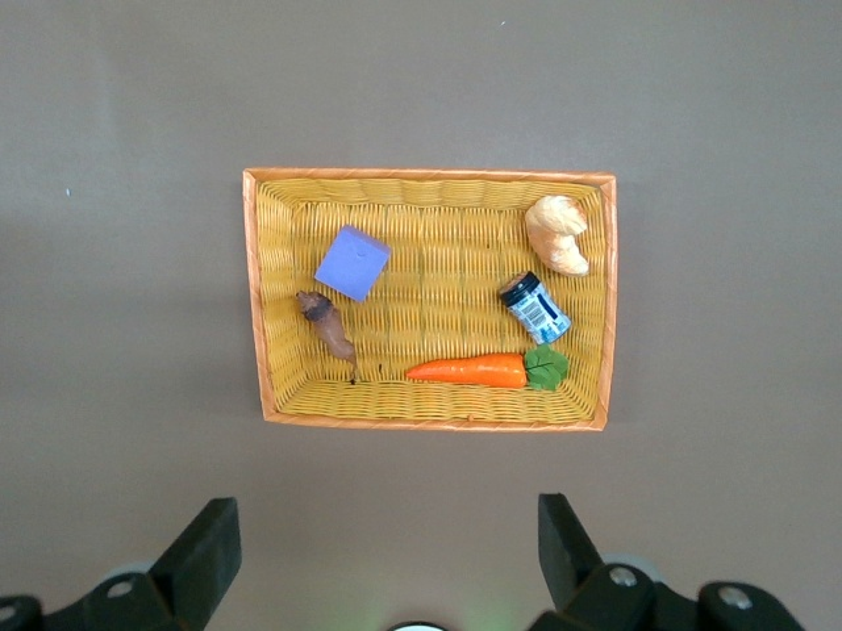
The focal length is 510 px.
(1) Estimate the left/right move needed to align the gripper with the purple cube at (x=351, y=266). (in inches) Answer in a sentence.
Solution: The lateral offset of the purple cube at (x=351, y=266) from the gripper fingertips is 2.5 in left.
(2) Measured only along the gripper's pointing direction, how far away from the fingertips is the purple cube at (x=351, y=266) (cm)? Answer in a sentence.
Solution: Only counting the approach direction, the purple cube at (x=351, y=266) is forward of the fingertip plane by 39.5 cm.
